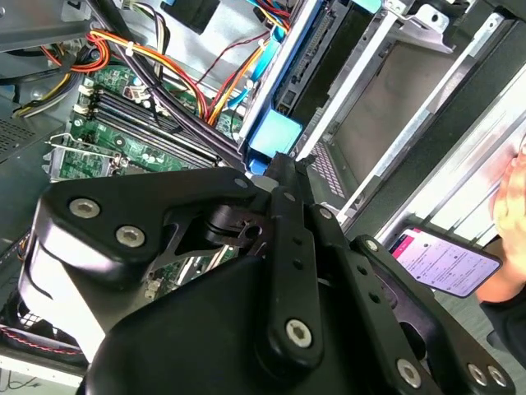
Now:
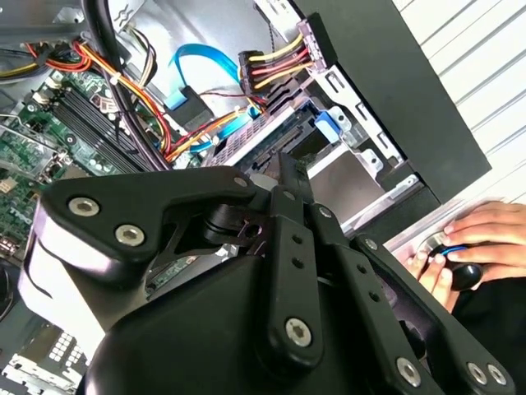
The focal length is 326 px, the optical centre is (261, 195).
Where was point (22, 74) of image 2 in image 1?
[59, 91]
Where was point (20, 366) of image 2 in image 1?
hidden
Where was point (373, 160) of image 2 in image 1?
[434, 18]
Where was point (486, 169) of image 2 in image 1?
out of view
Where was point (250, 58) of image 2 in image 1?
out of view
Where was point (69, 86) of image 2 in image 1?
[101, 89]
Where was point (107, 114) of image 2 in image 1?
[142, 103]
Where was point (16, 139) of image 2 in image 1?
[76, 157]
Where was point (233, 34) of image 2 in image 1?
out of view
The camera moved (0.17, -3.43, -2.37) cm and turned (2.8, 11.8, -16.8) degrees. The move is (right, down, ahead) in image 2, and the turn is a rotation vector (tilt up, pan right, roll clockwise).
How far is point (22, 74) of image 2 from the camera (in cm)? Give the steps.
Same point in image 1: (59, 91)
Lens distortion: small
Without the rotation = (59, 91) rotated by (-2.8, -11.8, 16.8) degrees = (3, 22)
Disparity in y = 22 - 74 = -52 px
Pixels from centre = 22 - 195 = -173 px
Depth = (focal length * move down - pixels from centre * move ahead) / disparity = (326 * (-3.43) - (-173) * (-2.37)) / (-52) = (-1118.18 - 410.01) / (-52) = -1528.19 / (-52) = 29.4 cm
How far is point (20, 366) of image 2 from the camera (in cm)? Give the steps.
Same point in image 1: hidden, so can't triangulate
Estimated depth ≈ 32.9 cm
